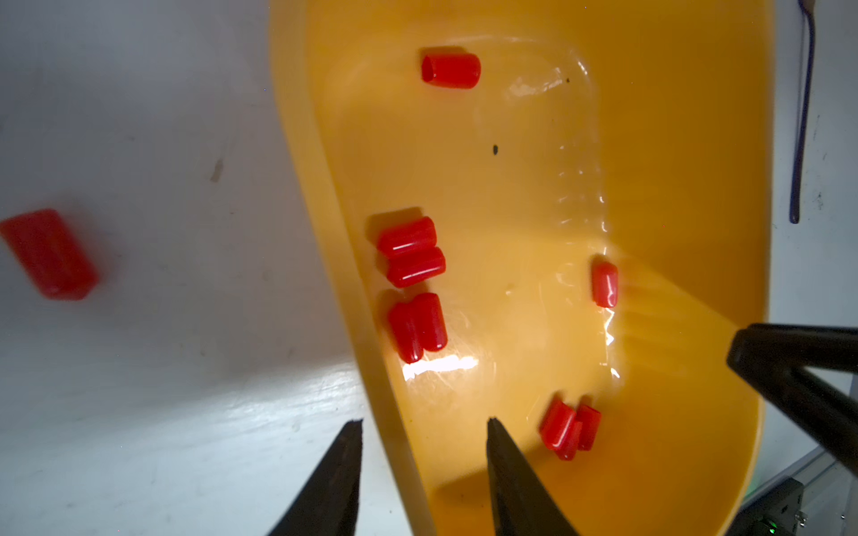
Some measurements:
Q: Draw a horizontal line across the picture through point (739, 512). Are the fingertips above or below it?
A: above
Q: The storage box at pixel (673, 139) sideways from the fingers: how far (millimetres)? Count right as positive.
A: 108
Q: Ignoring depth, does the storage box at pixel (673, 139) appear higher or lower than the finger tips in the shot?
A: higher
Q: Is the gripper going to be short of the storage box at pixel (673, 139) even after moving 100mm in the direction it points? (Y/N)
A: N
